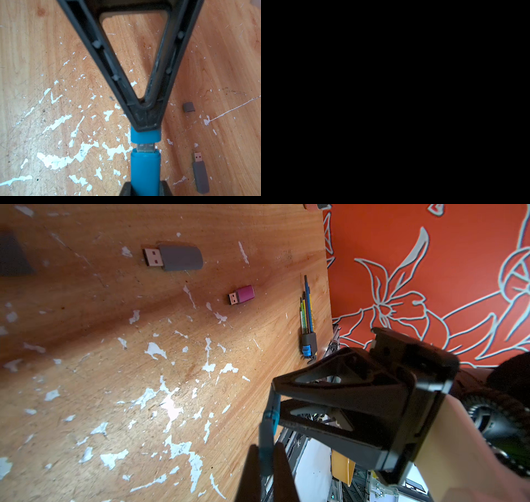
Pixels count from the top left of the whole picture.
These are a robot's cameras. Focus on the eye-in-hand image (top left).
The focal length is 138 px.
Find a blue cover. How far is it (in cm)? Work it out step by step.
Location: (145, 136)
Edges: (130, 134), (160, 138)
Size in pixels = √((160 − 130)² + (138 − 134)²) = 30 px
Actual size ≈ 2.0 cm
Distance = focal length × actual size / size in pixels = 138 × 2.0 / 30 = 9.2 cm
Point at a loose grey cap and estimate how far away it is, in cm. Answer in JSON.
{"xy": [189, 107], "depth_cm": 23.7}
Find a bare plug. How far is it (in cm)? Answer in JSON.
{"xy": [200, 176], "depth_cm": 20.8}
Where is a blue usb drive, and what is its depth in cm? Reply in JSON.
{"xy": [145, 178], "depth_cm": 9.0}
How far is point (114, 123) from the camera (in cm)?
20.2
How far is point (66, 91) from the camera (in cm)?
19.8
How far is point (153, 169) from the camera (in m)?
0.090
